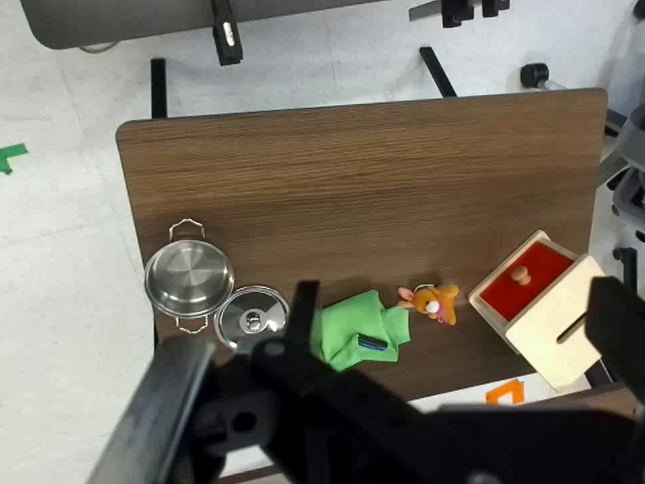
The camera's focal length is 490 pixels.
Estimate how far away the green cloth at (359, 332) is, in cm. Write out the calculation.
Physical size ≈ 8.9 cm
Edge pixels: (353, 296), (364, 360)
Size in the image = √((364 - 353)² + (360 - 296)²) = 65 px
Distance from the camera = focal length · physical size / size in the image = 490 · 8.9 / 65 = 67.1 cm
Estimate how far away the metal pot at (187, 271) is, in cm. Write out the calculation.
Physical size ≈ 10.0 cm
Edge pixels: (156, 252), (224, 301)
Size in the image = √((224 - 156)² + (301 - 252)²) = 84 px
Distance from the camera = focal length · physical size / size in the image = 490 · 10.0 / 84 = 58.3 cm
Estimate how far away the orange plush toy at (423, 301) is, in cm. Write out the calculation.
Physical size ≈ 7.1 cm
Edge pixels: (403, 300), (454, 305)
Size in the image = √((454 - 403)² + (305 - 300)²) = 51 px
Distance from the camera = focal length · physical size / size in the image = 490 · 7.1 / 51 = 68.2 cm
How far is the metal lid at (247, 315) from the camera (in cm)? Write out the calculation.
Physical size ≈ 9.6 cm
Edge pixels: (216, 331), (283, 297)
Size in the image = √((283 - 216)² + (331 - 297)²) = 75 px
Distance from the camera = focal length · physical size / size in the image = 490 · 9.6 / 75 = 62.7 cm
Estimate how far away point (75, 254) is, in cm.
124.6
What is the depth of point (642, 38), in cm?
145.5
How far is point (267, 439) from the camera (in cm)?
10.3
